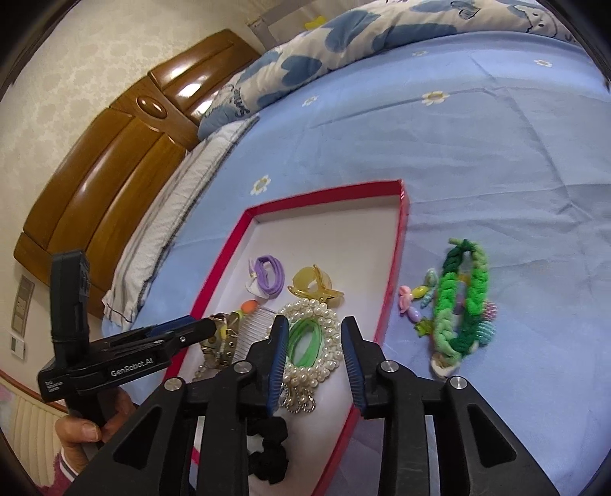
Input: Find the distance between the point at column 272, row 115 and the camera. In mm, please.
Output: approximately 613 mm
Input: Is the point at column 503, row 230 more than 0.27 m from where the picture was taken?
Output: no
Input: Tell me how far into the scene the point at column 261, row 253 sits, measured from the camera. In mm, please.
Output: approximately 277 mm
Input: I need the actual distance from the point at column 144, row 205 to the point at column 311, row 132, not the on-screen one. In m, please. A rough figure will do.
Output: approximately 0.78 m
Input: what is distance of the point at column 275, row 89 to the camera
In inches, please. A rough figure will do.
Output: approximately 25 in
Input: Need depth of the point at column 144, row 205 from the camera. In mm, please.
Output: approximately 768 mm
